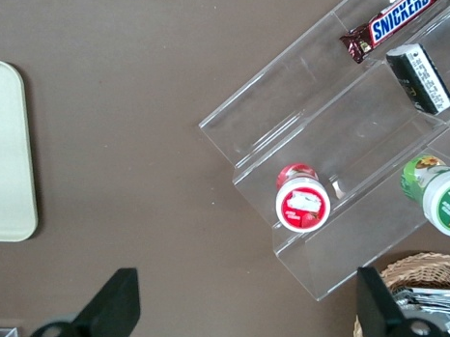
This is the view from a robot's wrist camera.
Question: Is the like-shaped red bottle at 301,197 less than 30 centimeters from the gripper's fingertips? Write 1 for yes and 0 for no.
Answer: 1

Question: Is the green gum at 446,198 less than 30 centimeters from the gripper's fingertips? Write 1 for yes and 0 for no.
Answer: 1

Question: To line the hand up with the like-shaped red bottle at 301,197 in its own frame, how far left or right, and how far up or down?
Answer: right by 3.7 centimeters, down by 3.0 centimeters

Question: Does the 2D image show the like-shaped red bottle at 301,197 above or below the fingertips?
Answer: above

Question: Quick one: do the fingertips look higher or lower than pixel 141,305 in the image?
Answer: higher

